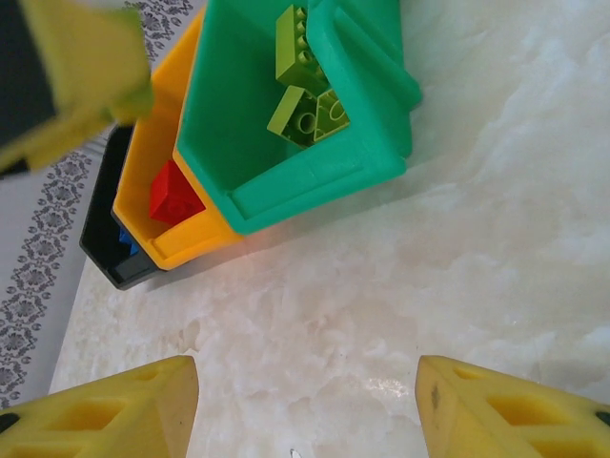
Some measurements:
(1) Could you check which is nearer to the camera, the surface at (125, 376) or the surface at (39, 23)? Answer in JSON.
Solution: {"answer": "surface at (125, 376)"}
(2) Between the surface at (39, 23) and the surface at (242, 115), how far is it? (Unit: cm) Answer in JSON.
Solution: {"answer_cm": 15.6}
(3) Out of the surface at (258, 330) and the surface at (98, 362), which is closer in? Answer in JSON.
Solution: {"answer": "surface at (258, 330)"}
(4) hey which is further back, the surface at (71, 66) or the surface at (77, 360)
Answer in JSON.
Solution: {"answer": "surface at (77, 360)"}
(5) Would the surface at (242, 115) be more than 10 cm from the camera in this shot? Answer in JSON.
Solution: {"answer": true}
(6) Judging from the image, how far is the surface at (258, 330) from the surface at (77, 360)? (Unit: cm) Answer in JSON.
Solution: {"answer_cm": 46.8}
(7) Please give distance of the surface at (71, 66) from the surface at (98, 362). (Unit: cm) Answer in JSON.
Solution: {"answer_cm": 48.5}
